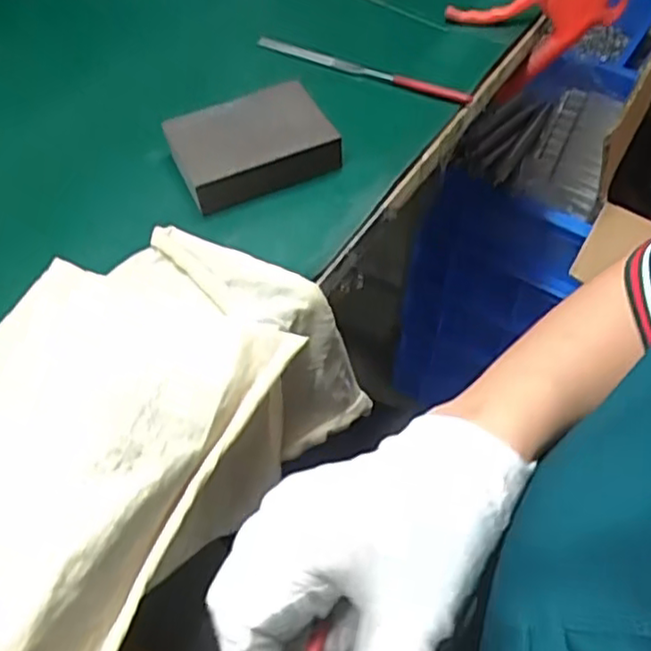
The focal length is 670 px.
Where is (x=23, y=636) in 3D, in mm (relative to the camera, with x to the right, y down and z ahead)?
(-125, 128, 275)

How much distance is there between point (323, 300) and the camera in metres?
0.379

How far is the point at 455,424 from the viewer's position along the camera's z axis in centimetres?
26.2

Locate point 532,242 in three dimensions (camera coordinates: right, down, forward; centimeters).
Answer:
(23.6, -9.5, 75.9)

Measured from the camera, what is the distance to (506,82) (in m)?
0.529

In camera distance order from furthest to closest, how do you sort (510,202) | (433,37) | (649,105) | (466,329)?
(466,329) → (510,202) → (649,105) → (433,37)

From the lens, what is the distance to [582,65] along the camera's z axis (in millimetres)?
812

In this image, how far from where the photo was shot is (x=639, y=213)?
0.684 meters

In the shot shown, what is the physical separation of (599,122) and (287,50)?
49.3 cm

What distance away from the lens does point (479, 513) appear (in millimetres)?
239

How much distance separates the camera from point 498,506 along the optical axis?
243 mm

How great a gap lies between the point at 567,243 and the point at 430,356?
1.133ft

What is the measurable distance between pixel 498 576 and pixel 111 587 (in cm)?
18.5

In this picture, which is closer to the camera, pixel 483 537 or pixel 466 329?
pixel 483 537

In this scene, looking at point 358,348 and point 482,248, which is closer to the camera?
point 482,248

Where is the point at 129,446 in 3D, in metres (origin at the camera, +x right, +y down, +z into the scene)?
(-0.093, 0.057, 0.316)

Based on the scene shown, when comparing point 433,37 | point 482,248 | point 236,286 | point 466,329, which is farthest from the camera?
point 466,329

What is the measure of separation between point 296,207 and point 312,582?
267 mm

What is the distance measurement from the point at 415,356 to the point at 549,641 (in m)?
0.841

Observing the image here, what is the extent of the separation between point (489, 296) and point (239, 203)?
54.0 cm

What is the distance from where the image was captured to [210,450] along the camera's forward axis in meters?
0.335

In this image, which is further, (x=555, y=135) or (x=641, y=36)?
(x=641, y=36)

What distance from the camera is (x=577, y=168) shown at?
2.778 ft
